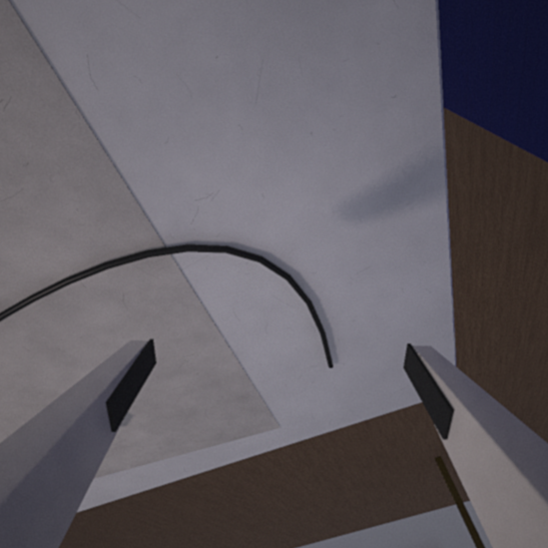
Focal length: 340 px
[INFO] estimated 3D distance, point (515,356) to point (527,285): 54.5 cm.
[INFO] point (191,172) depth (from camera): 15.9 cm.
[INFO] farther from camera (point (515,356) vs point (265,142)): Point (515,356).
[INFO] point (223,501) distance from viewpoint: 244.3 cm.
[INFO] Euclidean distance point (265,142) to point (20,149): 10.4 cm.
